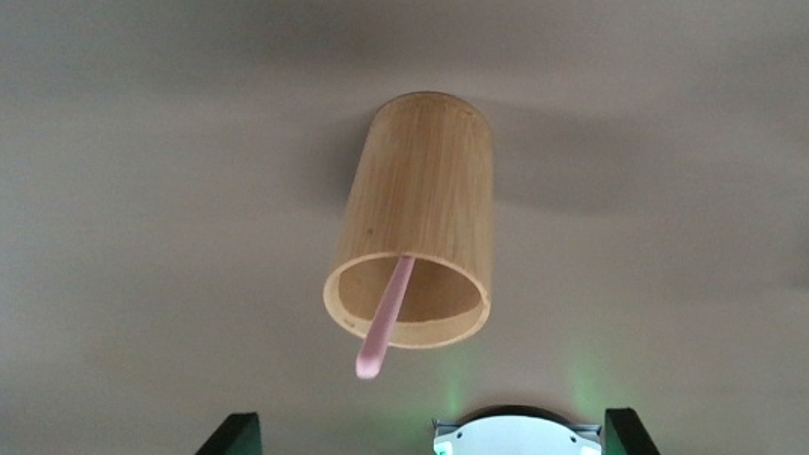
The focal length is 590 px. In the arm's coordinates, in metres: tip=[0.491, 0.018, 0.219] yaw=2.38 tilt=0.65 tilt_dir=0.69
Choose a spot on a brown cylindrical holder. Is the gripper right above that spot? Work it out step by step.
Brown cylindrical holder: pixel (419, 202)
Where the gripper would land: (487, 42)
Gap right in the image ≈ -0.027 m
Gap up in the image ≈ -0.042 m
Image right, in the arm's axes = (cos(yaw), sin(yaw)) = (cos(2.38), sin(2.38)) = (-0.724, 0.690)
Image up, in the arm's axes = (-sin(yaw), cos(yaw)) = (-0.690, -0.724)
Move = gap right · image right + gap up · image up = -0.027 · (-0.724, 0.690) + (-0.042) · (-0.690, -0.724) = (0.049, 0.012) m
Target = tip + move = (0.491, 0.018) + (0.049, 0.012) = (0.540, 0.030) m
Length of the move = √(0.049² + 0.012²) = 0.050 m
Lined up (within 0.02 m)? 0.050 ≥ 0.02, so no
